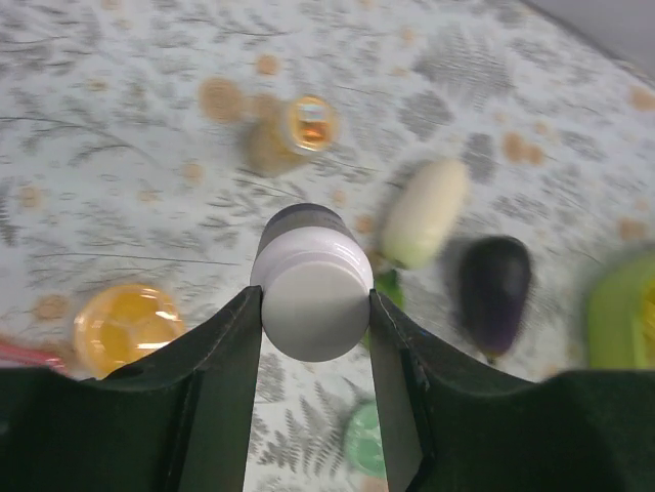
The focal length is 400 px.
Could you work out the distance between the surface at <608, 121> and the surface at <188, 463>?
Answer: My estimate is 27.7 inches.
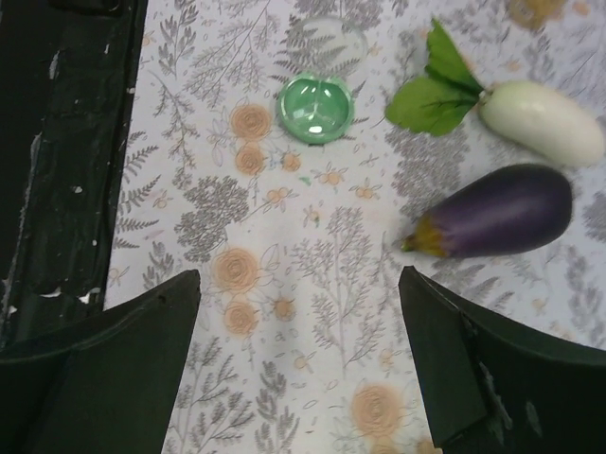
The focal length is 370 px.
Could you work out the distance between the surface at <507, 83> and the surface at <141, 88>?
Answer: My estimate is 14.2 inches.
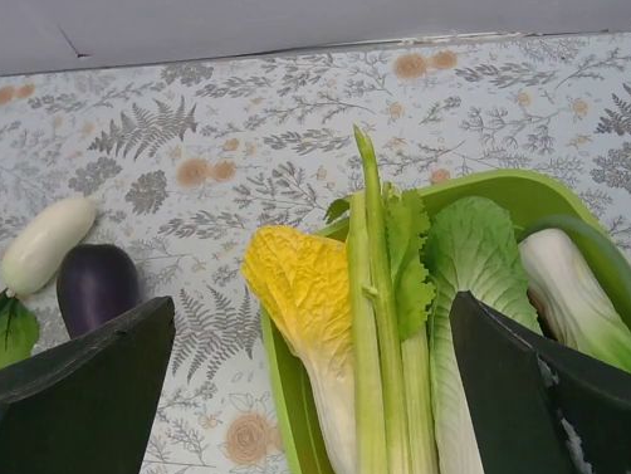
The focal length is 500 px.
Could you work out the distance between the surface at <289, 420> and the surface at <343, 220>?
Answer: My estimate is 6.1 inches.
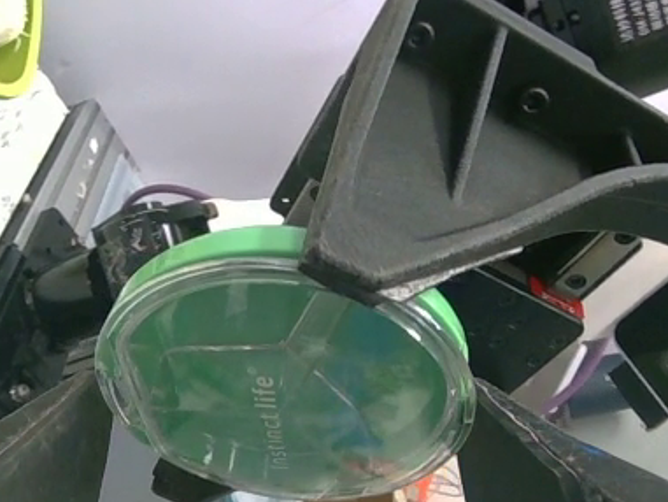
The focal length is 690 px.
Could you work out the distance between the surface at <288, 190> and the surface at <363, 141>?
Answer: My estimate is 3.3 inches.
